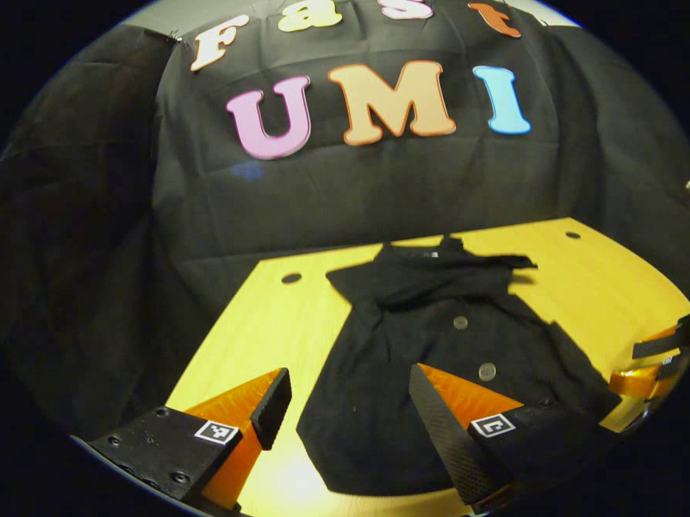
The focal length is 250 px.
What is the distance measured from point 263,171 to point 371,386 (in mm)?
728

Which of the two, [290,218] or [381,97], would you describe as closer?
[381,97]

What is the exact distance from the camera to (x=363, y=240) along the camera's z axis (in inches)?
30.31

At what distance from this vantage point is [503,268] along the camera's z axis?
0.333 m

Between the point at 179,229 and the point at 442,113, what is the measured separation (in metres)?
0.978

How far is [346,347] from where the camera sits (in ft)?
1.016

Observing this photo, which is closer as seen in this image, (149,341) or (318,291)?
(318,291)

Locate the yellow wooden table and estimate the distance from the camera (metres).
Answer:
[259, 329], 0.376 metres

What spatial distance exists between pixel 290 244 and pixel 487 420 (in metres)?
0.786

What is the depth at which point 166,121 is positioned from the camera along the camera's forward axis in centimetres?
60.6

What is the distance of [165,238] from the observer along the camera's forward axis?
739mm

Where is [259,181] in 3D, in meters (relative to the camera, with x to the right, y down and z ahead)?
(-0.277, -0.281, 0.721)

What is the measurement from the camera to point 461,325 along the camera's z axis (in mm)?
291

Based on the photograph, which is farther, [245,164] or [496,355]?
[245,164]

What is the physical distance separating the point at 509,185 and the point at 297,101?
719 millimetres

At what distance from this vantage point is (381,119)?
58.9 cm

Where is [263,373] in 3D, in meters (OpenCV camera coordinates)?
(-0.110, 0.177, 0.285)

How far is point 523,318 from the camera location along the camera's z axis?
10.21 inches

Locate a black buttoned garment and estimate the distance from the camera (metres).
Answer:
(439, 345), 0.274 metres
